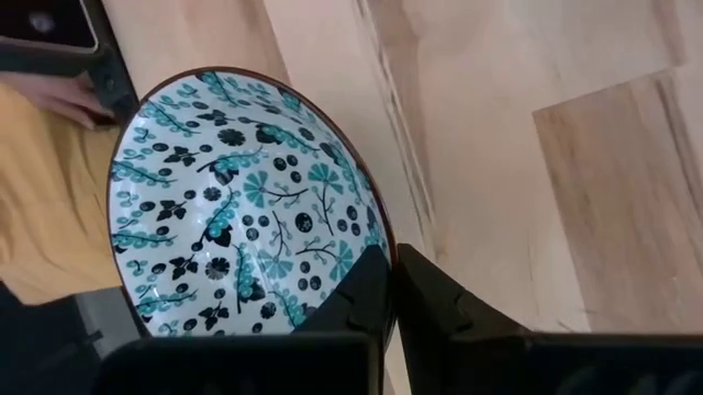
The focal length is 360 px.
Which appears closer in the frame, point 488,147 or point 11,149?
point 488,147

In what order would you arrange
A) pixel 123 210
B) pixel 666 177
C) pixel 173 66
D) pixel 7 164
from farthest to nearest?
pixel 7 164 → pixel 173 66 → pixel 123 210 → pixel 666 177

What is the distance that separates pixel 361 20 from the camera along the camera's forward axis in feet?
0.469

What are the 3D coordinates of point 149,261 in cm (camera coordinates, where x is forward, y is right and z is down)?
(14.2, -8.3, 2.5)

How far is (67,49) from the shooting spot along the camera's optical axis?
0.557ft

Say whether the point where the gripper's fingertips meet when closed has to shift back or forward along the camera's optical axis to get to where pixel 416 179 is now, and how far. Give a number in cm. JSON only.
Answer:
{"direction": "forward", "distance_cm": 3.8}

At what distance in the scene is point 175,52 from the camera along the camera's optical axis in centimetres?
18.4

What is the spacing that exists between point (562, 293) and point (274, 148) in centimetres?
12.2

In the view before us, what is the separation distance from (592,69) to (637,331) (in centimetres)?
9.5

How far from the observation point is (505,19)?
0.123 meters

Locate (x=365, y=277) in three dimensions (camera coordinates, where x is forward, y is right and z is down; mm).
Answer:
(81, 2, 18)

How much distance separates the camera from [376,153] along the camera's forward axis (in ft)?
0.499

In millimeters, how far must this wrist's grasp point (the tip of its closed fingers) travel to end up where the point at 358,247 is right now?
21

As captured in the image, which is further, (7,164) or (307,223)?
(7,164)

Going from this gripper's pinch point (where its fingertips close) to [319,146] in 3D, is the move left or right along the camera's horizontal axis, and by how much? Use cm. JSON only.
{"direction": "left", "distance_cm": 2.4}

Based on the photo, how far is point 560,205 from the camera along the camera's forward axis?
0.420 ft

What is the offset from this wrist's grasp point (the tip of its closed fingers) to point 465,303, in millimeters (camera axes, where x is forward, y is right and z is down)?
(-41, 10, 2)

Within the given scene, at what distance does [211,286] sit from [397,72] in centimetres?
11.6

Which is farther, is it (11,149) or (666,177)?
(11,149)

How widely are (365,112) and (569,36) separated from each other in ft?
0.251

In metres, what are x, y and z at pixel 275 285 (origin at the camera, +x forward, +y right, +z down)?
(0.149, -0.034, 0.036)

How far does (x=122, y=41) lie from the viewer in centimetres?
19.7

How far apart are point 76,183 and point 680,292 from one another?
0.541m

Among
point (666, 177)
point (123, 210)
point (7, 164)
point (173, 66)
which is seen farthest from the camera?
point (7, 164)

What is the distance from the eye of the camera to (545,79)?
122 mm

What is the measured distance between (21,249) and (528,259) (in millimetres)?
566

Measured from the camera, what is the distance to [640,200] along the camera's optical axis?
11.8 centimetres
